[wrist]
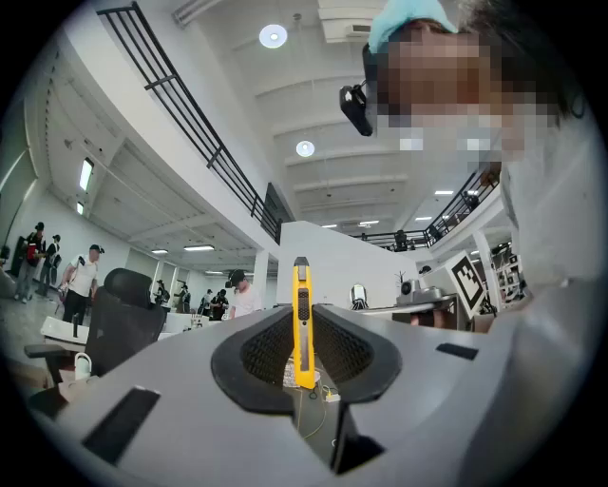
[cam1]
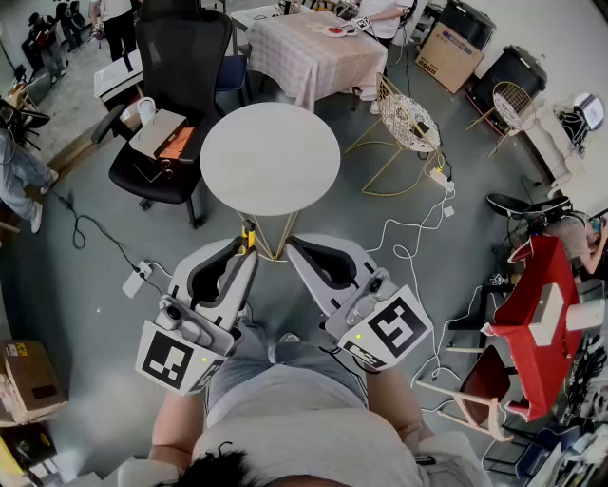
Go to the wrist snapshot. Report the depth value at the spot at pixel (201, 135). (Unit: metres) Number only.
1.69

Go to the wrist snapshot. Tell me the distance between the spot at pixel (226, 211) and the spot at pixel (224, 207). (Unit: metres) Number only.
0.08

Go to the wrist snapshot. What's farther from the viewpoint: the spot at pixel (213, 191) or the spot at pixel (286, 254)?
spot at pixel (286, 254)

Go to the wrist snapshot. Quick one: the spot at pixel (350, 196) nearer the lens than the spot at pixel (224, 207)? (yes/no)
no

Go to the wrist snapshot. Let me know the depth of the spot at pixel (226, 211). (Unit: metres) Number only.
2.19

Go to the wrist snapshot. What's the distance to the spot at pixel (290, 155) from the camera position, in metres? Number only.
4.58

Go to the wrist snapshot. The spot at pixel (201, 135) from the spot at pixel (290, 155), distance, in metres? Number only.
3.37

